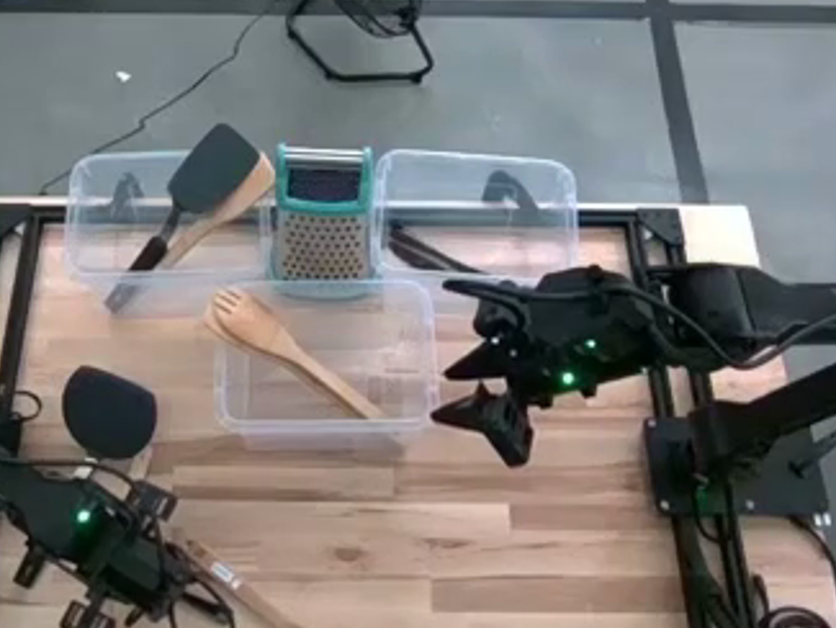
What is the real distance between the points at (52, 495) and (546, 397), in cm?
44.8
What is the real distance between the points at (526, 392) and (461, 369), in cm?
9.3
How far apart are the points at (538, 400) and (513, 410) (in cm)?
5.8
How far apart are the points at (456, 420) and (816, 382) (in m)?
0.371
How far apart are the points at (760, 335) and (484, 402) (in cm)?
20.9
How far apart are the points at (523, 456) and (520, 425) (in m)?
0.025
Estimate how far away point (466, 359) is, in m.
0.782
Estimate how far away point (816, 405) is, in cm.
80.3
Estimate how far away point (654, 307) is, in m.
0.624
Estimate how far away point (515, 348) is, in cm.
66.4
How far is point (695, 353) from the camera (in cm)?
61.0
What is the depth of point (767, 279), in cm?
62.7
